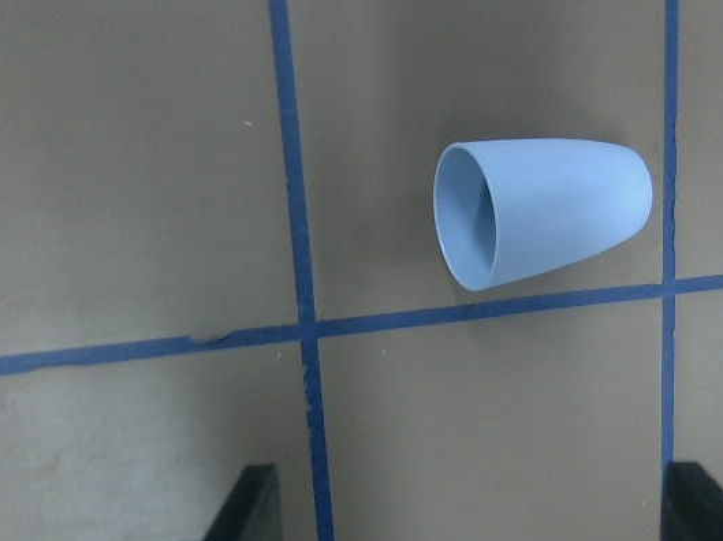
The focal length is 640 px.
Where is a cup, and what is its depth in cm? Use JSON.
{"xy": [526, 208], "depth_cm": 31.6}
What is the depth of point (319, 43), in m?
0.34
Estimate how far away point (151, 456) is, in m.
0.35
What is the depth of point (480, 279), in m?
0.35
